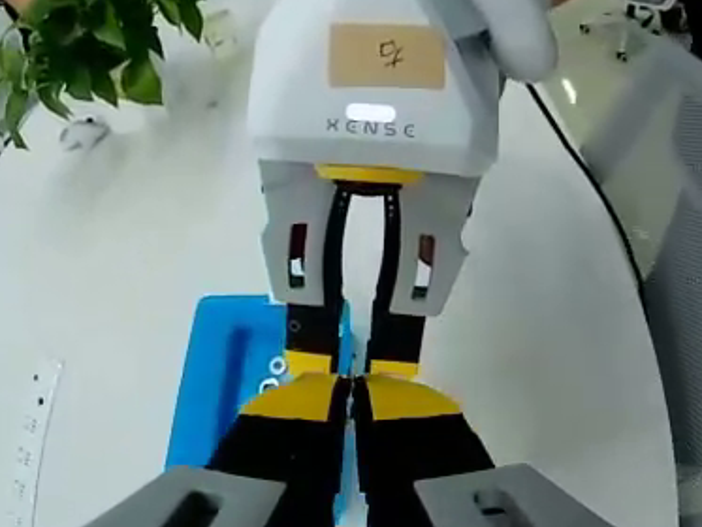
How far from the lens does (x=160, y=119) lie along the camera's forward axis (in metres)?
0.569

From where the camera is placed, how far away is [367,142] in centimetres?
8.1

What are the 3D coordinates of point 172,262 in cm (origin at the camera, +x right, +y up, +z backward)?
(-19.2, -0.4, -40.1)

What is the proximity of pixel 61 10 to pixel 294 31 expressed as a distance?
0.519 m

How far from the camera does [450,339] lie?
0.305 meters

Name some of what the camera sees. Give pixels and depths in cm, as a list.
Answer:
- plant [96, 6]: 32.9 cm

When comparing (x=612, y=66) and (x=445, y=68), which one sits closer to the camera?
(x=445, y=68)

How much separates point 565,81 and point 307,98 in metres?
1.909

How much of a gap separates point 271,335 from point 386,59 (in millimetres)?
286

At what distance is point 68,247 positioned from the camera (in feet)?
1.472

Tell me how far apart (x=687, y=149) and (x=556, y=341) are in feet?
0.705

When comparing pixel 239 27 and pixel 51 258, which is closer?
pixel 51 258

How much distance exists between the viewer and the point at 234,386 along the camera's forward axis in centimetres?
31.2

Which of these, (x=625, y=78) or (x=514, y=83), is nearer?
(x=514, y=83)

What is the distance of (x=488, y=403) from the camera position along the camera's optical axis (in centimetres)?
27.2

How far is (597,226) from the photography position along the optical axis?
1.065ft

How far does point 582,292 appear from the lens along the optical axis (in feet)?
0.975

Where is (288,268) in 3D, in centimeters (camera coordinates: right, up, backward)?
(-2.5, -0.2, -16.1)
